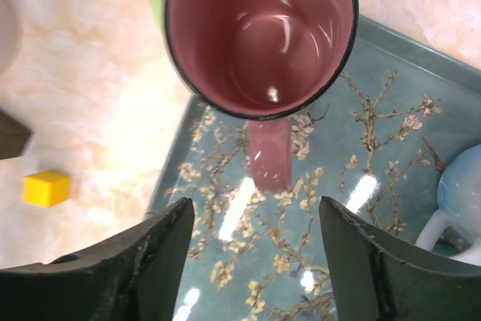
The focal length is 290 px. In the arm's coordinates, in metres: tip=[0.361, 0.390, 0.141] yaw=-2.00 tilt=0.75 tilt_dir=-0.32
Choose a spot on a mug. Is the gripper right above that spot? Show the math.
Mug: pixel (260, 51)
Where the gripper would land: (270, 170)
Error right in the picture ~ -0.008 m
Error up in the picture ~ 0.099 m
Picture right, in the arm's axes = (cos(yaw), sin(yaw)) = (cos(-2.00), sin(-2.00)) = (-0.416, -0.909)
Picture up, in the arm's axes = (-sin(yaw), cos(yaw)) = (0.909, -0.416)
Move = error right * picture right + error up * picture up = -0.008 * (-0.416, -0.909) + 0.099 * (0.909, -0.416) = (0.093, -0.034) m
Goal = tip + move = (0.361, 0.390) + (0.093, -0.034) = (0.454, 0.356) m
Length of the move = sqrt(0.093**2 + (-0.034)**2) = 0.099 m
Lined up (within 0.02 m)? 0.099 >= 0.02, so no
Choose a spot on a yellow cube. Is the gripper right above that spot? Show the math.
Yellow cube: pixel (46, 184)
Where the gripper would land: (270, 170)
Error right in the picture ~ -0.202 m
Error up in the picture ~ -0.015 m
Picture right, in the arm's axes = (cos(yaw), sin(yaw)) = (cos(-2.00), sin(-2.00)) = (-0.416, -0.909)
Picture up, in the arm's axes = (-sin(yaw), cos(yaw)) = (0.909, -0.416)
Move = error right * picture right + error up * picture up = -0.202 * (-0.416, -0.909) + (-0.015) * (0.909, -0.416) = (0.070, 0.190) m
Goal = tip + move = (0.361, 0.390) + (0.070, 0.190) = (0.431, 0.580) m
Length of the move = sqrt(0.070**2 + 0.190**2) = 0.202 m
Lined up (within 0.02 m)? 0.202 >= 0.02, so no
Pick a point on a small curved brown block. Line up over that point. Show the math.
Small curved brown block: pixel (7, 134)
Where the gripper would land: (270, 170)
Error right in the picture ~ -0.241 m
Error up in the picture ~ 0.030 m
Picture right, in the arm's axes = (cos(yaw), sin(yaw)) = (cos(-2.00), sin(-2.00)) = (-0.416, -0.909)
Picture up, in the arm's axes = (-sin(yaw), cos(yaw)) = (0.909, -0.416)
Move = error right * picture right + error up * picture up = -0.241 * (-0.416, -0.909) + 0.030 * (0.909, -0.416) = (0.128, 0.207) m
Goal = tip + move = (0.361, 0.390) + (0.128, 0.207) = (0.489, 0.597) m
Length of the move = sqrt(0.128**2 + 0.207**2) = 0.243 m
Lined up to begin with (within 0.02 m)? 0.243 >= 0.02, so no
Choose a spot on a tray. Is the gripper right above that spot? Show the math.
Tray: pixel (256, 272)
Where the gripper would land: (270, 170)
Error right in the picture ~ -0.013 m
Error up in the picture ~ -0.099 m
Picture right, in the arm's axes = (cos(yaw), sin(yaw)) = (cos(-2.00), sin(-2.00)) = (-0.416, -0.909)
Picture up, in the arm's axes = (-sin(yaw), cos(yaw)) = (0.909, -0.416)
Move = error right * picture right + error up * picture up = -0.013 * (-0.416, -0.909) + (-0.099) * (0.909, -0.416) = (-0.085, 0.053) m
Goal = tip + move = (0.361, 0.390) + (-0.085, 0.053) = (0.276, 0.443) m
Length of the move = sqrt((-0.085)**2 + 0.053**2) = 0.100 m
Lined up (within 0.02 m)? 0.100 >= 0.02, so no
